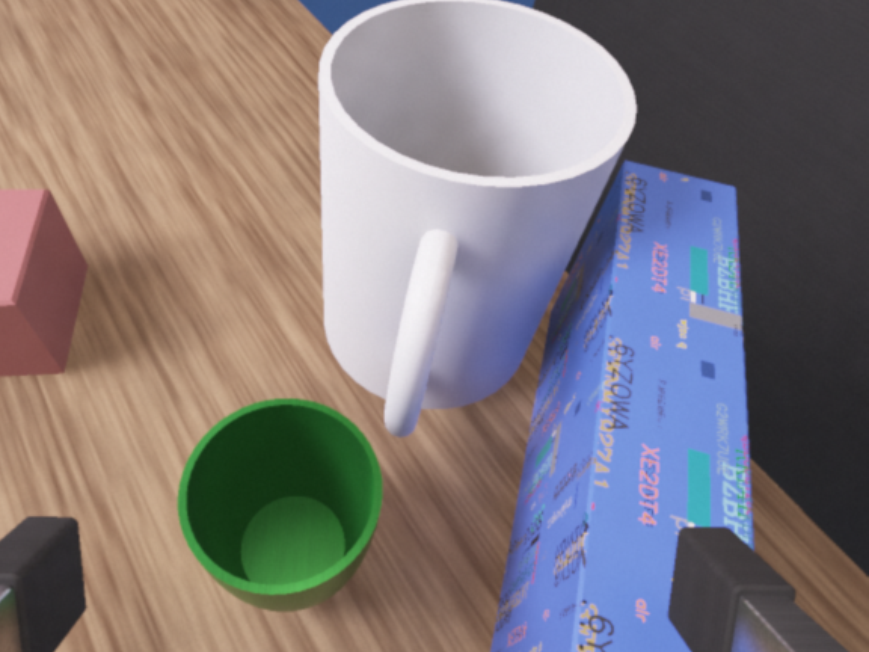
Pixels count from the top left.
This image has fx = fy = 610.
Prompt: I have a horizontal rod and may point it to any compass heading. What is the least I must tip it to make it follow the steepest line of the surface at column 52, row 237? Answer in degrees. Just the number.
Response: 90

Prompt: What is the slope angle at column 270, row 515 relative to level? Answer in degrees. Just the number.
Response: 1

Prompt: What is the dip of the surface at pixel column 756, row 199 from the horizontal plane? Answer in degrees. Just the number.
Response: 90

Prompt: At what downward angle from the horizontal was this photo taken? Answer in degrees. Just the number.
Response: 54

